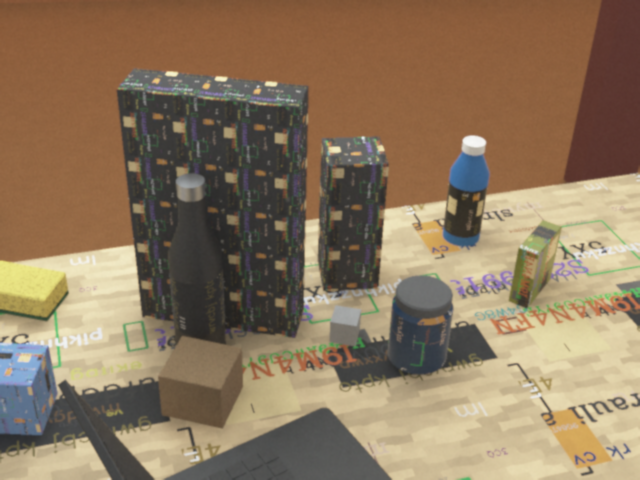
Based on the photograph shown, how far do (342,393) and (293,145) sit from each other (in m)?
0.290

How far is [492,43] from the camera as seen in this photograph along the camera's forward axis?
3985 mm

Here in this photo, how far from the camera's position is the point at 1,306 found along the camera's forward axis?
3.641 feet

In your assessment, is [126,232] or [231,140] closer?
[231,140]

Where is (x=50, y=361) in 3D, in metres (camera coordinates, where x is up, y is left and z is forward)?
(-0.132, 0.293, 0.974)

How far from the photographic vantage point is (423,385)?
1033 mm

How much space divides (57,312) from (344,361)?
0.367m

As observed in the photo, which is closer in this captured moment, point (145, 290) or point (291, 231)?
point (291, 231)

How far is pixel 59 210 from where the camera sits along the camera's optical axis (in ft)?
9.151

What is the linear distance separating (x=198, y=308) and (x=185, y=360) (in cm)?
6.7

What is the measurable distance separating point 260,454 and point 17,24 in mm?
3553

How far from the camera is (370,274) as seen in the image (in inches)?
45.81

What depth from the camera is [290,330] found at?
1.088 meters

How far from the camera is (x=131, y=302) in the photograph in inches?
44.97

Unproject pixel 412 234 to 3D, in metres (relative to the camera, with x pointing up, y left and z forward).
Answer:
(0.008, -0.133, 1.286)

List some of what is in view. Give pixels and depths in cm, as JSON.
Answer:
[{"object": "bottle", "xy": [196, 267], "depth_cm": 97.7}]

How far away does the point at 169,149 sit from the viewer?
97.1 cm
